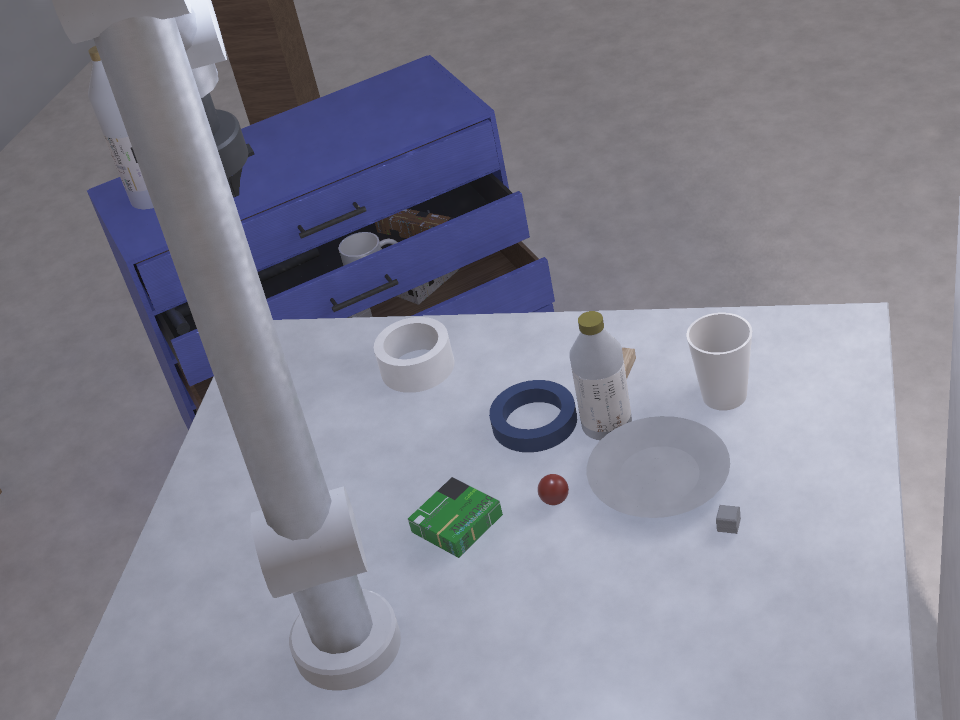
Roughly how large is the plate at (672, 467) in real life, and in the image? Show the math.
Physical size: about 16.9 cm
Edges: (587, 467), (729, 467)
Apparent size = 729 - 587 = 142 px
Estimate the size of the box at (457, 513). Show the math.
Physical size: about 8.6 cm
Edges: (430, 541), (480, 491)
Apparent size = sqrt((480 - 430)^2 + (541 - 491)^2) = 71 px
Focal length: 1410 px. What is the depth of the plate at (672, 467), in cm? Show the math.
Distance = focal length * physical size / apparent size = 1410 * 16.9 / 142 = 167.8 cm
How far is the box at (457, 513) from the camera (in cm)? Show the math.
Distance = focal length * physical size / apparent size = 1410 * 8.6 / 71 = 170.8 cm
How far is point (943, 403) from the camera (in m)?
2.743
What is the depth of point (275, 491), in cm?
139.5
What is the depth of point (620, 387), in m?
1.722
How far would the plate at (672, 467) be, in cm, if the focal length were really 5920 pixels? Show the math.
Distance = focal length * physical size / apparent size = 5920 * 16.9 / 142 = 704.6 cm
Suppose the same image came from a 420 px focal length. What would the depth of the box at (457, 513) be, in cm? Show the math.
Distance = focal length * physical size / apparent size = 420 * 8.6 / 71 = 50.9 cm
